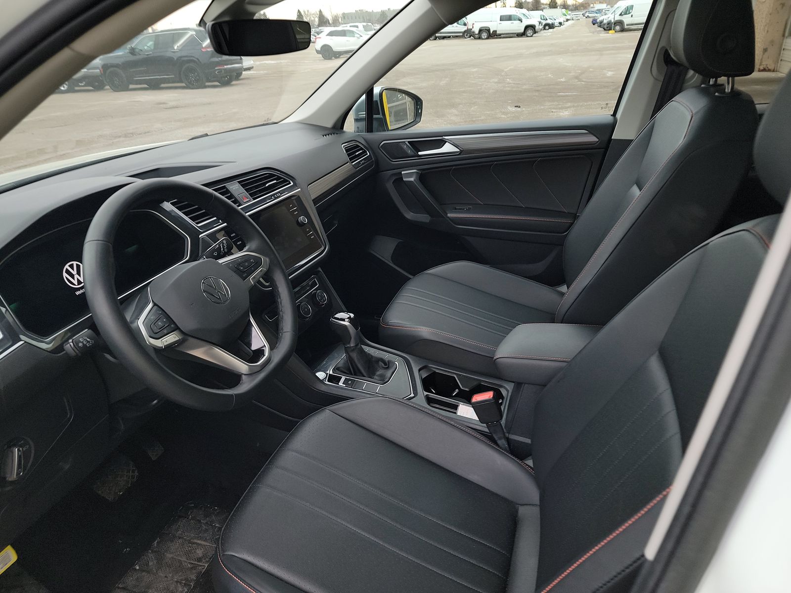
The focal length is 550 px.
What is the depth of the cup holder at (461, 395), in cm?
118.5
